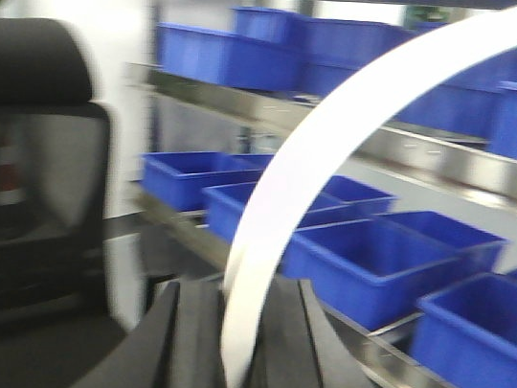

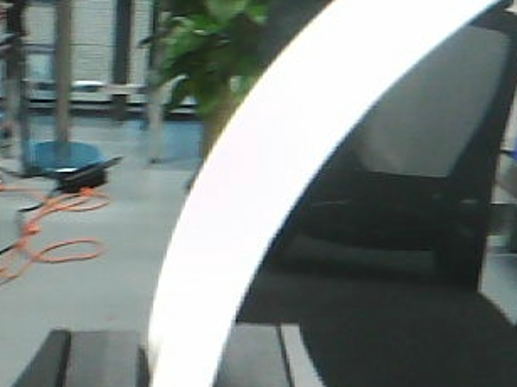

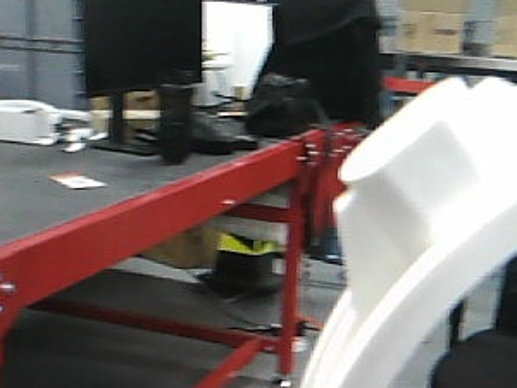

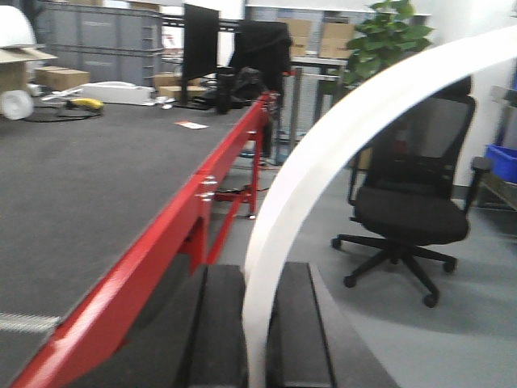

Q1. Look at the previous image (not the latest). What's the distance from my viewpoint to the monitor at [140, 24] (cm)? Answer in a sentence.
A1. The camera is 207.3 centimetres from the monitor at [140, 24].

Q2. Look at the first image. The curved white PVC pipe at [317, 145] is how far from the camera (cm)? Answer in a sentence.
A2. I'd estimate 9.7 centimetres.

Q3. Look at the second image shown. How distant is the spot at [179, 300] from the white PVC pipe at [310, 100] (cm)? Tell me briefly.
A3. Roughly 2.5 centimetres.

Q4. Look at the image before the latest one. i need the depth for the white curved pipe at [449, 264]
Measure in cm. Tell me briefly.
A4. 8.5 centimetres.

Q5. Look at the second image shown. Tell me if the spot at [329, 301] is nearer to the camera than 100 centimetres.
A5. No

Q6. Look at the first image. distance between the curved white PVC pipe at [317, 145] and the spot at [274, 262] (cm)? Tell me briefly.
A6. Around 2.5 centimetres.

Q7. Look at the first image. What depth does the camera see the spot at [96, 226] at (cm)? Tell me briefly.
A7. 108.6 centimetres or so.

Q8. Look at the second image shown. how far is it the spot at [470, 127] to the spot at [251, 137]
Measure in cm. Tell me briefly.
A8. About 159.1 centimetres.

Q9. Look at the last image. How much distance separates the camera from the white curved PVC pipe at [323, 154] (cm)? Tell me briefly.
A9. 8.7 centimetres, roughly.

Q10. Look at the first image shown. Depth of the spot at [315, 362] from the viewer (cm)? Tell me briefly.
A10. Somewhere near 8.4 centimetres.

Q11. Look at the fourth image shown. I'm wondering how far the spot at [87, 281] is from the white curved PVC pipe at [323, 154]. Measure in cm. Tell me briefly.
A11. Close to 61.8 centimetres.

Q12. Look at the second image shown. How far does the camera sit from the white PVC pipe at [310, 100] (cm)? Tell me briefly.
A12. Around 8.6 centimetres.

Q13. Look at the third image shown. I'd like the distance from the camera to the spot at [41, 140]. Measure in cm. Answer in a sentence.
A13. It's 219.9 centimetres away.

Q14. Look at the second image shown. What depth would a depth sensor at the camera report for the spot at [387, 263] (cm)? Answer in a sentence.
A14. Its depth is about 168.5 centimetres.

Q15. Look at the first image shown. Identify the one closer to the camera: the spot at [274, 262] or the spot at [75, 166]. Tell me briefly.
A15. The spot at [274, 262], by the look of it.

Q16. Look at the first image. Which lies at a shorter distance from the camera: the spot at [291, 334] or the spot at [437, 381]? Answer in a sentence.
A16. That's the spot at [291, 334].

